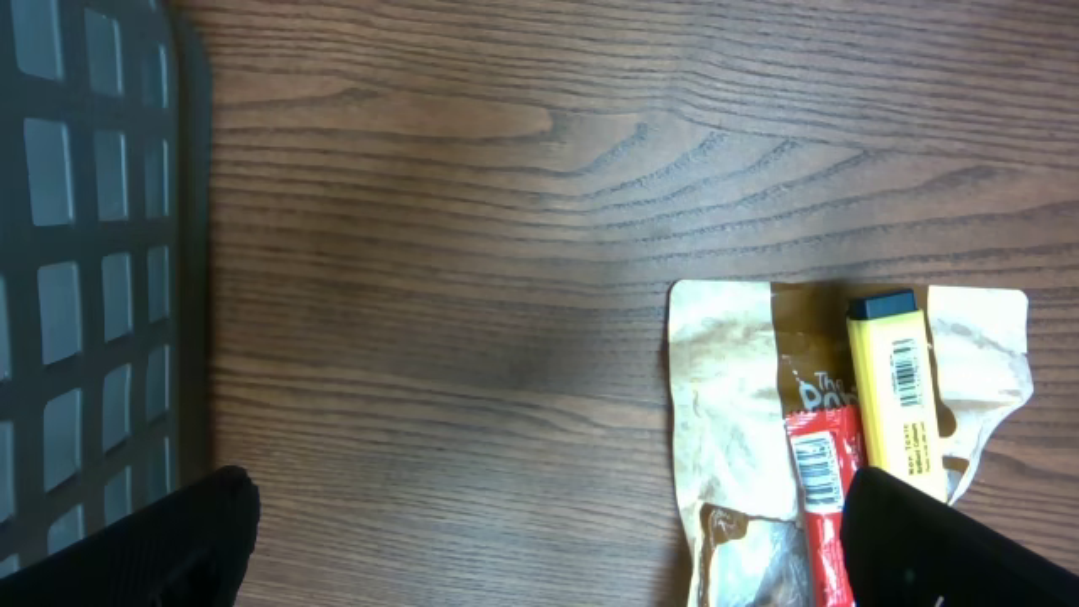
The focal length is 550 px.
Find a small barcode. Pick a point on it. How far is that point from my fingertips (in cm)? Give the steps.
Where the fingertips would meet: at (533, 498), depth ~ 9.5 cm
Small barcode: at (904, 348), depth ~ 20.2 cm
Ahead = object depth - fingertip depth = 20.2 - 9.5 = 10.7 cm
Right of the fingertips ~ 13.7 cm
Down from the fingertips ~ -1.8 cm
Straight-line distance = sqrt(ahead**2 + right**2 + down**2) = sqrt(10.7**2 + 13.7**2 + (-1.8)**2) = 17.5 cm
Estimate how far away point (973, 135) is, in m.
0.227
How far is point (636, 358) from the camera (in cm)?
24.7
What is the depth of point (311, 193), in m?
0.236
